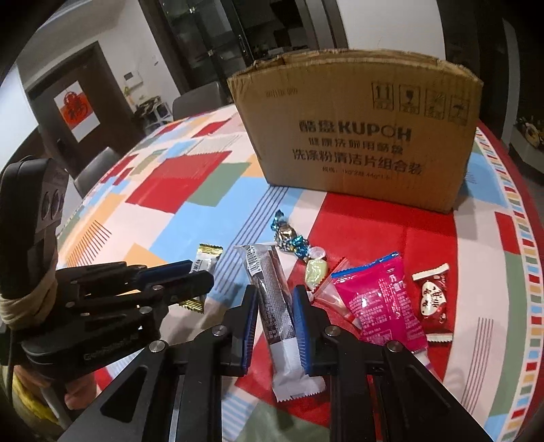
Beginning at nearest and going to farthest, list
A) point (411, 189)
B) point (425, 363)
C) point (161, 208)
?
1. point (425, 363)
2. point (411, 189)
3. point (161, 208)

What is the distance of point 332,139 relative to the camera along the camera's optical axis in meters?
0.176

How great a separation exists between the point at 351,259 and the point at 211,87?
35.95 inches

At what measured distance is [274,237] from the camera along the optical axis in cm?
22.0

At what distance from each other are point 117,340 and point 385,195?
24.9 centimetres

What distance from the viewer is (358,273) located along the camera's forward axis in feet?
0.482

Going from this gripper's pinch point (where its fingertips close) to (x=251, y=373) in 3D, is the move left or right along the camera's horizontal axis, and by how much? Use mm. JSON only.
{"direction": "left", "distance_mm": 20}

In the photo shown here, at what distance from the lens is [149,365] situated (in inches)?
2.08

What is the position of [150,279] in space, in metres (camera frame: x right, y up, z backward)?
(-0.095, -0.035, -0.138)

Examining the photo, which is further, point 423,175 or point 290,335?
point 423,175

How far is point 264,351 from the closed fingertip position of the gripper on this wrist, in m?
0.062

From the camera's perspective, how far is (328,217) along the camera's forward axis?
0.713 feet

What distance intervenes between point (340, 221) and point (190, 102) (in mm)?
971

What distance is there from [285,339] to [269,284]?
3.3 cm

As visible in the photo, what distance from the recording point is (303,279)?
181 mm

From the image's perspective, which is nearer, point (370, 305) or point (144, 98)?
point (370, 305)

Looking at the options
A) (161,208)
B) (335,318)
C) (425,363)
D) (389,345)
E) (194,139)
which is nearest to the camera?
(389,345)

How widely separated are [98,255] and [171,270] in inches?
12.78

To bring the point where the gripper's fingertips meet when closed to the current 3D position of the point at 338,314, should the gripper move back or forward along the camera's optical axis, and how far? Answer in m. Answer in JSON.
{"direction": "forward", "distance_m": 0.022}

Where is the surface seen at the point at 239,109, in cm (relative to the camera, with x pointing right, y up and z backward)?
(-3.8, 13.0, -18.9)

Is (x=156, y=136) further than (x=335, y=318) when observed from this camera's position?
Yes

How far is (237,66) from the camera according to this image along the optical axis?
4.499 ft

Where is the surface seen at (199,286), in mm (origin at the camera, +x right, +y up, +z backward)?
(-55, -38, -142)

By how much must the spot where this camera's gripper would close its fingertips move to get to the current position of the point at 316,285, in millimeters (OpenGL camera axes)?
(32, -5, -36)

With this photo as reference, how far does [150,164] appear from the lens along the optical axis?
0.522 metres

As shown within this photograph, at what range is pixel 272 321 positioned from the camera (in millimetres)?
107

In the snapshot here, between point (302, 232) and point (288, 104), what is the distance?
12.7 cm
